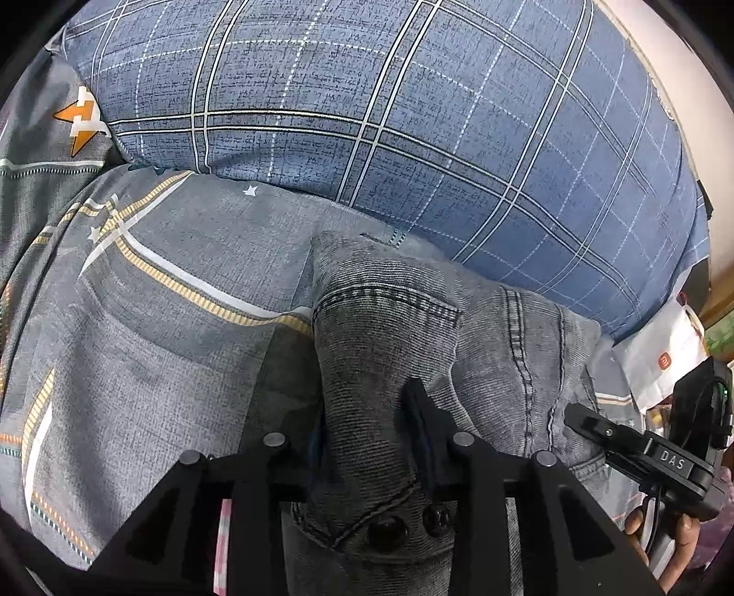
**Question:** How far away from the viewer does the spot at (535, 338) sit?
**Answer:** Roughly 14 cm.

**Question:** How far away from the viewer does the grey bedsheet at (161, 321) sit?
**Answer:** Roughly 13 cm.

**Question:** How far away from the viewer does the big blue plaid pillow at (390, 115) sit?
**Answer:** Roughly 19 cm.

